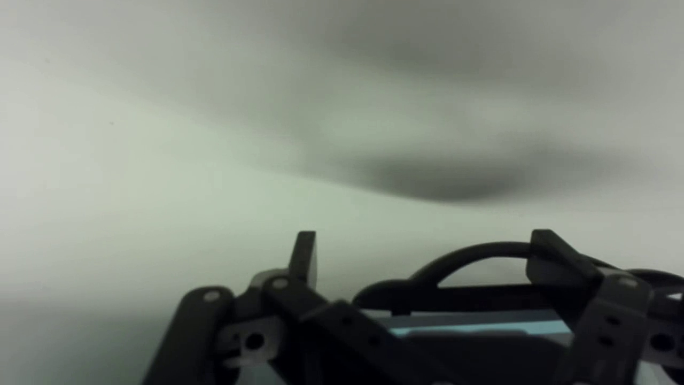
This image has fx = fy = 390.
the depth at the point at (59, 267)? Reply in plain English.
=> From where the picture was taken, the point at (59, 267) is about 21.6 cm away.
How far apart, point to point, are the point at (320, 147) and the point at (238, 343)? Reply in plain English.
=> Measured point to point, the point at (320, 147) and the point at (238, 343) are 10.2 cm apart.
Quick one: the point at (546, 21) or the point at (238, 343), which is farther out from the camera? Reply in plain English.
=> Looking at the point at (238, 343) and the point at (546, 21), the one further back is the point at (546, 21).
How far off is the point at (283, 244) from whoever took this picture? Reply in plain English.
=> In this image, the depth of the point at (283, 244) is roughly 21.7 cm.
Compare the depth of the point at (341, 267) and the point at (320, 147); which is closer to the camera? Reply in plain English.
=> Of the point at (341, 267) and the point at (320, 147), nearest the camera position is the point at (320, 147).
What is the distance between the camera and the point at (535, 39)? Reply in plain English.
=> Along the camera's viewing axis, the point at (535, 39) is 16.6 cm out.
